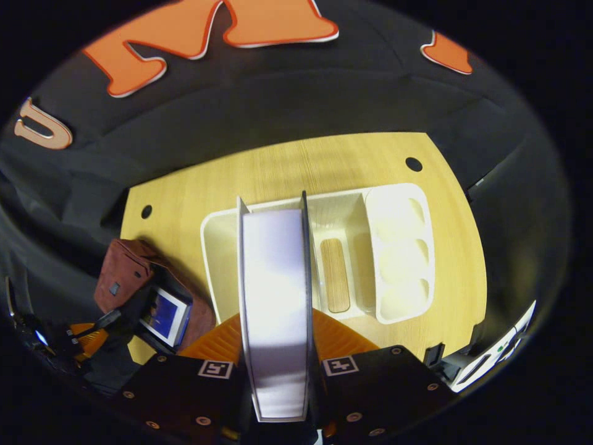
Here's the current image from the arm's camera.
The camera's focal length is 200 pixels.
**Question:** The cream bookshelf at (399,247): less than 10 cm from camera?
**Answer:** no

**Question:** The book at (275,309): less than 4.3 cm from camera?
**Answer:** no

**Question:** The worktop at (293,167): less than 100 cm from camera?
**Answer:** yes

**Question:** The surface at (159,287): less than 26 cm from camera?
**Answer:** no

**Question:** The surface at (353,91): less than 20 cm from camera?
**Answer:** no

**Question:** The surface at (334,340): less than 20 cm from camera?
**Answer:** yes

